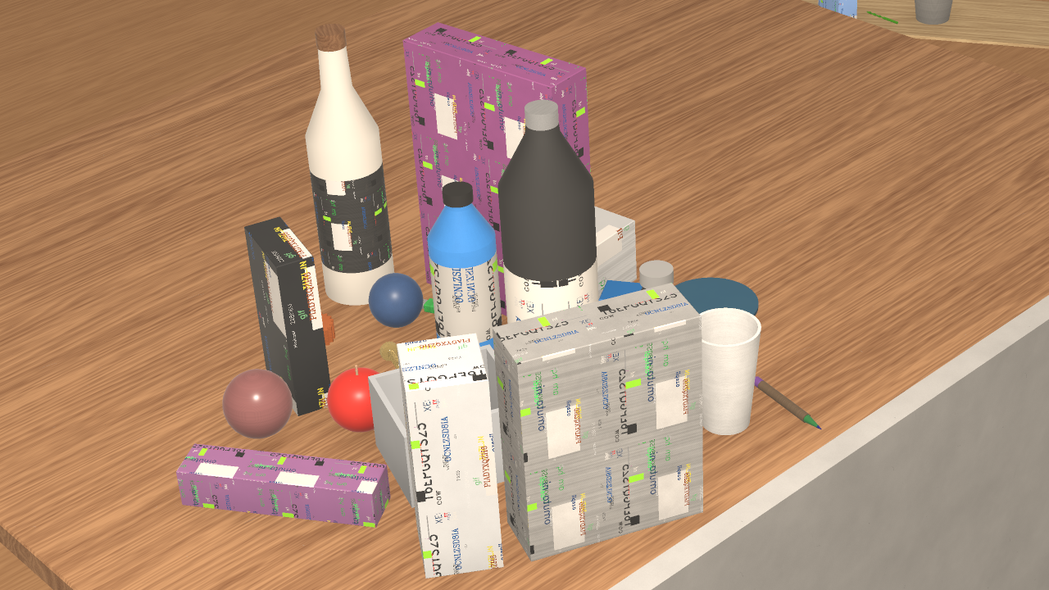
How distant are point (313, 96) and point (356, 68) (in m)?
0.092

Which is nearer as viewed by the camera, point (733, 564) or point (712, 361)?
point (733, 564)

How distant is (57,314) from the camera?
2.051 metres

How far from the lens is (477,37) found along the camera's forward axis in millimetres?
1905

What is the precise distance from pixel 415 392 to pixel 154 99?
264.9 centimetres

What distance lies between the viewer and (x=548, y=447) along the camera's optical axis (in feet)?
5.260

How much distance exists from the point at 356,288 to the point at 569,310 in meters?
0.463

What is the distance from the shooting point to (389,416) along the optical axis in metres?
1.727

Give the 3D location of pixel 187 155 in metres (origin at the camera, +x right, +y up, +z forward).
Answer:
(-0.414, 0.172, 2.349)

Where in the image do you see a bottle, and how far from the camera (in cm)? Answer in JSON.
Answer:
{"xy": [347, 179], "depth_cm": 195.1}

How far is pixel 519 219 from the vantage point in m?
1.728

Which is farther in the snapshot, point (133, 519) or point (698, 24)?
point (698, 24)

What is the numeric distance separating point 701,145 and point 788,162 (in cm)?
11.2

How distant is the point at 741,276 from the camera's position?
80.20 inches

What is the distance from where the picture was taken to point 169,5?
4.482 m

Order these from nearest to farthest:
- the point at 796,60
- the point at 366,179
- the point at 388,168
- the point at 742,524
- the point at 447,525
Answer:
1. the point at 742,524
2. the point at 447,525
3. the point at 366,179
4. the point at 388,168
5. the point at 796,60

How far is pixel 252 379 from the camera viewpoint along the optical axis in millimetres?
1805

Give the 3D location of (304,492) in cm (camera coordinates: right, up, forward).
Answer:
(-19.7, -17.7, 170.9)
